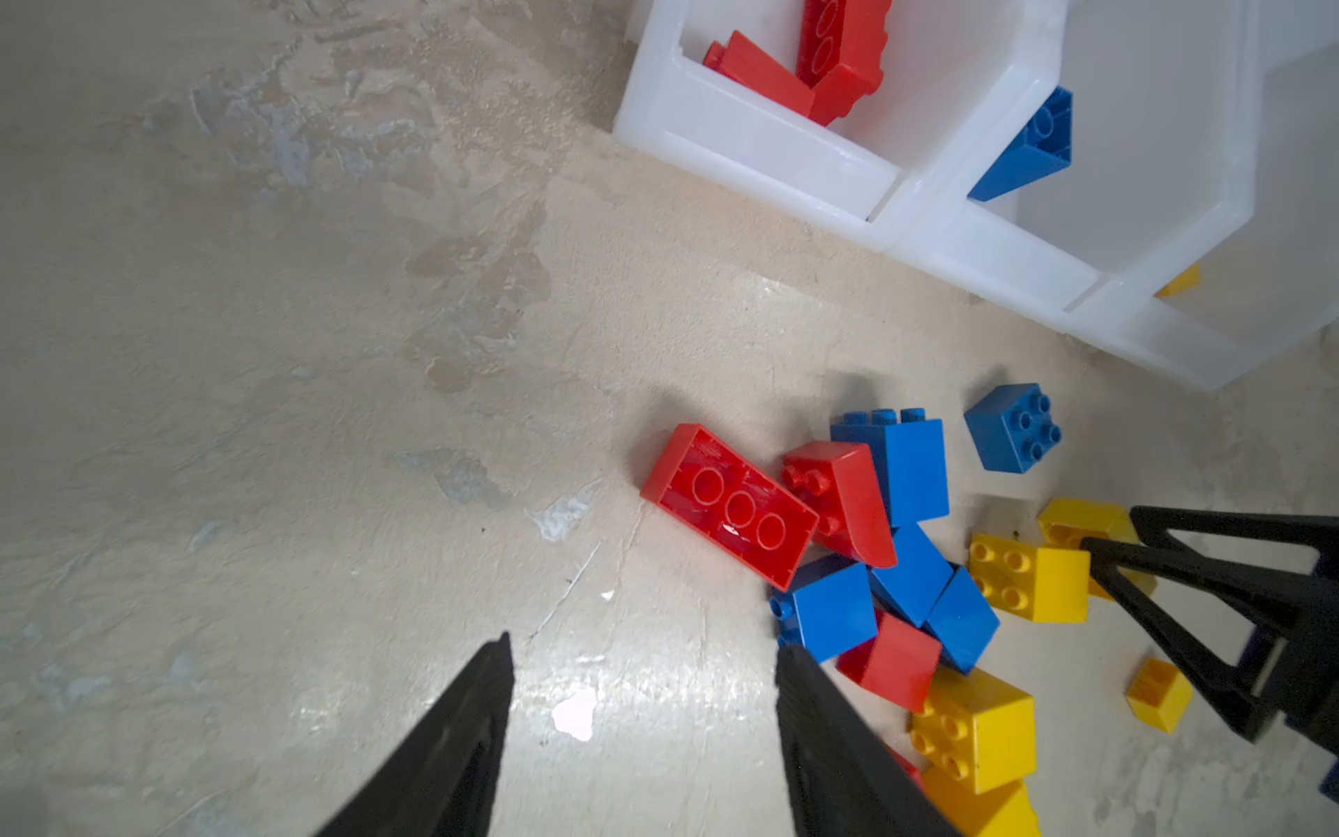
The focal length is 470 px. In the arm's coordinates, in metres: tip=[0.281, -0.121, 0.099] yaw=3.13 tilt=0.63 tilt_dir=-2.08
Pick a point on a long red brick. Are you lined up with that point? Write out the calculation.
Long red brick: at (727, 508)
Going straight down, the gripper lands at: (567, 570)
Error right in the picture: about 0.058 m
Error up in the picture: about 0.021 m
Picture right, in the arm's axes = (cos(yaw), sin(yaw)) = (cos(3.13), sin(3.13)) = (-1.000, 0.012)
Picture up, in the arm's axes = (-sin(yaw), cos(yaw)) = (-0.012, -1.000)
Move = error right * picture right + error up * picture up = 0.058 * (-1.000, 0.012) + 0.021 * (-0.012, -1.000) = (-0.058, -0.020) m
New position = tip + move = (0.281, -0.121) + (-0.058, -0.020) = (0.223, -0.141) m
Length of the move = sqrt((-0.058)^2 + (-0.020)^2) = 0.061 m
Lined up (within 0.02 m)? 0.061 >= 0.02, so no
